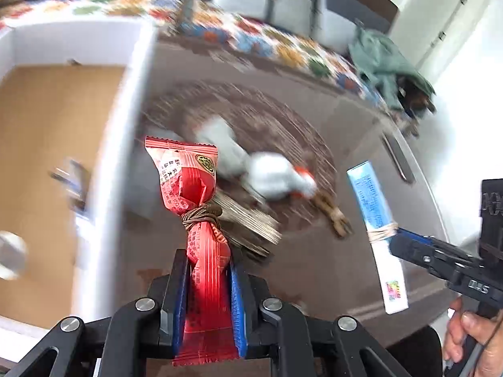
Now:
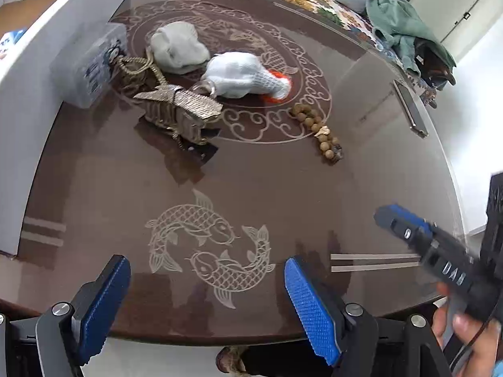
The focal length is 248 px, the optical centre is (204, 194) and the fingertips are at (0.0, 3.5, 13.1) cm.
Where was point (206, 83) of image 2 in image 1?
[254, 194]
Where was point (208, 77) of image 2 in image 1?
[254, 187]
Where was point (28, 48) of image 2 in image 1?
[115, 180]
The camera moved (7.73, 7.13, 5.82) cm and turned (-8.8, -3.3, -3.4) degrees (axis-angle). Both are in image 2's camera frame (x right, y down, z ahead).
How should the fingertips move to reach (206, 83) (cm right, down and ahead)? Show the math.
Same point in image 1: (254, 194)
Lens distortion: too large to triangulate
Estimated depth ≈ 23.6 cm
Right of the camera ≈ 0.2 cm
Down from the camera ≈ -11.3 cm
Offset = (right, down, depth) − fingertips = (0.2, -11.3, 23.6) − (0.0, 3.5, 13.1) = (0.2, -14.8, 10.5) cm
Between the fingers? no
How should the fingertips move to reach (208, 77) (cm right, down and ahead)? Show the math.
Same point in image 1: (254, 187)
Lens distortion: too large to triangulate
Estimated depth ≈ 24.7 cm
Right of the camera ≈ 0.4 cm
Down from the camera ≈ -12.7 cm
Offset = (right, down, depth) − fingertips = (0.4, -12.7, 24.7) − (0.0, 3.5, 13.1) = (0.4, -16.2, 11.6) cm
Between the fingers? no
